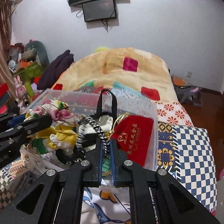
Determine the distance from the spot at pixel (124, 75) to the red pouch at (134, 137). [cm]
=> 44.9 cm
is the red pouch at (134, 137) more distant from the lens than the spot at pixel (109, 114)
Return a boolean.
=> False
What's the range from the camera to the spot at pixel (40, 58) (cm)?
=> 126.5 cm
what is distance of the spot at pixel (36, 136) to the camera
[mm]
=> 117 mm
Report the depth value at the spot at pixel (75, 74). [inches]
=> 25.6 in
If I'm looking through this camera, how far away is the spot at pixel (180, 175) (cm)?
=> 15.3 cm
